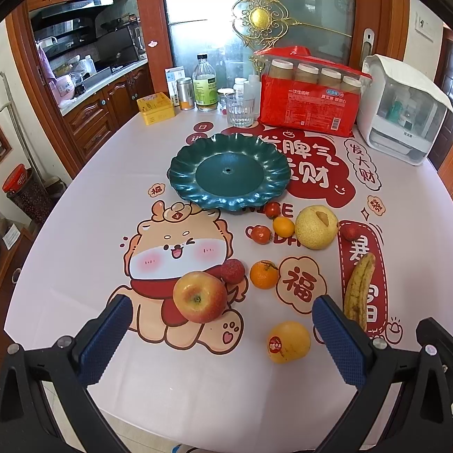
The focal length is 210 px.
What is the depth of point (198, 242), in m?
0.344
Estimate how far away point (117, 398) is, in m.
0.211
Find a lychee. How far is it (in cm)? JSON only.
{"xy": [232, 271], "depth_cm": 28.5}
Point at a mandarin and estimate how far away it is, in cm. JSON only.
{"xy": [264, 274], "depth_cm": 27.5}
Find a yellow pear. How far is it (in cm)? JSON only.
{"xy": [316, 227], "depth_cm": 28.1}
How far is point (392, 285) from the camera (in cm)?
27.5
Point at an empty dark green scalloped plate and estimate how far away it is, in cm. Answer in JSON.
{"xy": [228, 174], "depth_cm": 41.7}
